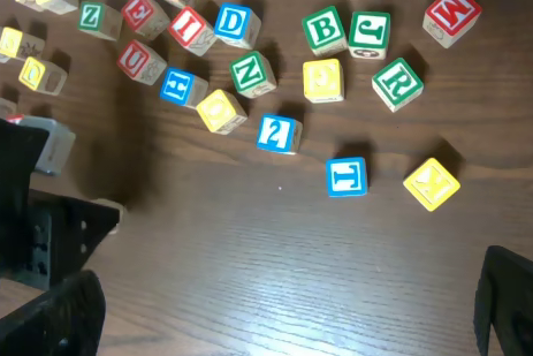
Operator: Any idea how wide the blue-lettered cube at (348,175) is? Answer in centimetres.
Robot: 3.2
